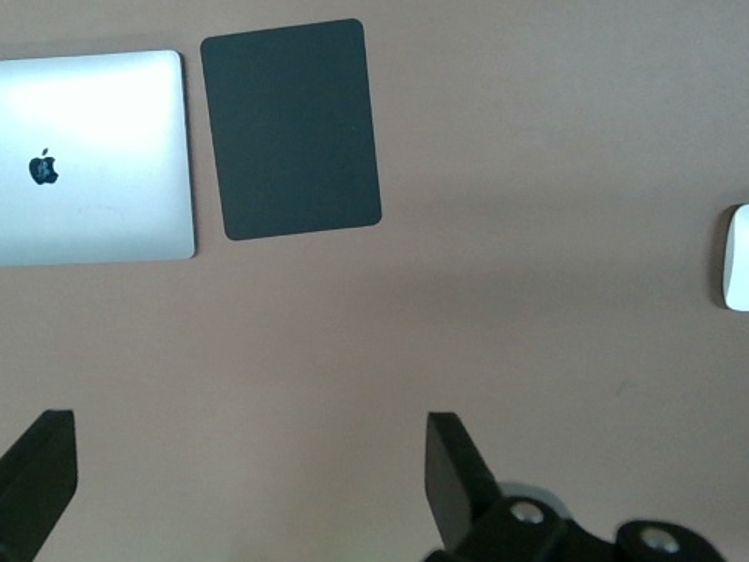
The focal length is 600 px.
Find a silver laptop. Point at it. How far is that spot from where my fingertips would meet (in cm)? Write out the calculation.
Where the fingertips would meet: pixel (250, 443), depth: about 16.4 cm
Silver laptop: pixel (39, 160), depth: about 61.2 cm
Forward = object depth - fingertip depth = 61.2 - 16.4 = 44.8 cm
Right of the fingertips: about -24.6 cm
Down from the fingertips: about -12.1 cm
Straight-line distance = sqrt(forward^2 + right^2 + down^2) = sqrt(44.8^2 + (-24.6)^2 + (-12.1)^2) = 52.5 cm
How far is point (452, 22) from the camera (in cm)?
58.7
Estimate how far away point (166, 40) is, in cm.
59.6
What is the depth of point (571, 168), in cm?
60.5
